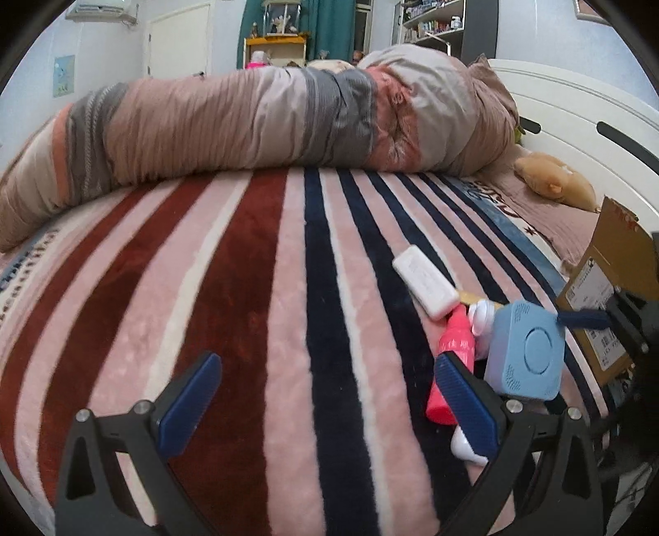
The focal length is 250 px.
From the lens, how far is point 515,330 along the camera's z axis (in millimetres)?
156

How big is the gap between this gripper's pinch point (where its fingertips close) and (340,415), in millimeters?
60

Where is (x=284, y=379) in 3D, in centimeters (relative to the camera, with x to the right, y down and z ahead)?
(-3.1, 7.1, 16.8)

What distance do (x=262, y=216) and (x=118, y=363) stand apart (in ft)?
0.860

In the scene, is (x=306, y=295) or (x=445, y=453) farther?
(x=306, y=295)

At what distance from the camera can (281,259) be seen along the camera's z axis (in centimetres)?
27.0

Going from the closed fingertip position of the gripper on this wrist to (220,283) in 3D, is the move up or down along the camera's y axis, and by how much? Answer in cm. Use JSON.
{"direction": "up", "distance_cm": 3.1}

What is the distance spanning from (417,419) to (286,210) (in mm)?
317

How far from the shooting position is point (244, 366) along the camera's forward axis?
17.1 cm

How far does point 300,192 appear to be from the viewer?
1.364 ft

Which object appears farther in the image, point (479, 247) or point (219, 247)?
point (479, 247)

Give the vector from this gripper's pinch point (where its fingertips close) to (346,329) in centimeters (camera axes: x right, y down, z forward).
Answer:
(1.5, 0.7, 7.7)

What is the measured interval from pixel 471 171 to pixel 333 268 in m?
0.594

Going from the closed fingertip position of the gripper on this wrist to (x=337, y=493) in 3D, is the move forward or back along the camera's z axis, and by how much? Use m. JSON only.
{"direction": "back", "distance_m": 0.021}

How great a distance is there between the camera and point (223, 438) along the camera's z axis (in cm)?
12.8

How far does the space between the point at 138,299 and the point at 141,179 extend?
0.374 metres

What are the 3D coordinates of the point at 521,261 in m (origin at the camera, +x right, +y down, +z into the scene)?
(0.310, -0.028, 0.319)

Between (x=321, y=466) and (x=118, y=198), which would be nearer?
(x=321, y=466)

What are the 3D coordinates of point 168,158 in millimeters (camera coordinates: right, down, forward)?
(-313, -235, 379)

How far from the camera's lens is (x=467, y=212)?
0.429 m

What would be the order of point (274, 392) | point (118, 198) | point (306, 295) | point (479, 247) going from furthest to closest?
1. point (118, 198)
2. point (479, 247)
3. point (306, 295)
4. point (274, 392)

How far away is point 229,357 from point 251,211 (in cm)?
23.8

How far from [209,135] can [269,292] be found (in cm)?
35.1

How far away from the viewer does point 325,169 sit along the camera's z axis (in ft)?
1.704

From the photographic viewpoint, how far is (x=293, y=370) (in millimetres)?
174

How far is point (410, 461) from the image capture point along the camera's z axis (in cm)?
12.7

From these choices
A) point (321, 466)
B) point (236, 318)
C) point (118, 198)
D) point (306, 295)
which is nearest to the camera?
point (321, 466)
